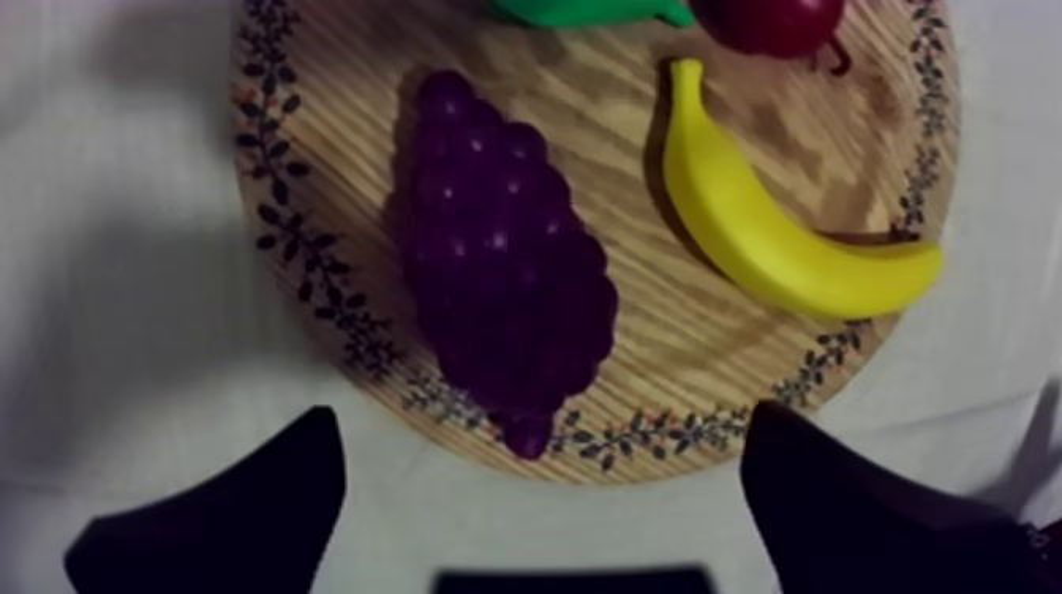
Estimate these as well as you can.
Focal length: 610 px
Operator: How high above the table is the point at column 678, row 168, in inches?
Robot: 0.9 inches
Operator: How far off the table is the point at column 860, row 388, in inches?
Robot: 0.0 inches
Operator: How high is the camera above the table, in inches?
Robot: 9.1 inches
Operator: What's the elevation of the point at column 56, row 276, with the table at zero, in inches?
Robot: 0.0 inches
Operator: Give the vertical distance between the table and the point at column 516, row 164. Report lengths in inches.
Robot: 1.7 inches
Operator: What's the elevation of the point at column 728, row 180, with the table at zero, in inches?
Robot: 1.3 inches
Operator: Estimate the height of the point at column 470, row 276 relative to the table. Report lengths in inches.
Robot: 2.0 inches
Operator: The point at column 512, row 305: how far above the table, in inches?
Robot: 2.1 inches
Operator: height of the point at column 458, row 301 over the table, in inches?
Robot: 1.9 inches
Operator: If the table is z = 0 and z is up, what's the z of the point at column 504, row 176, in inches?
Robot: 1.8 inches
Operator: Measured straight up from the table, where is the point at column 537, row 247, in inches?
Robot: 2.0 inches
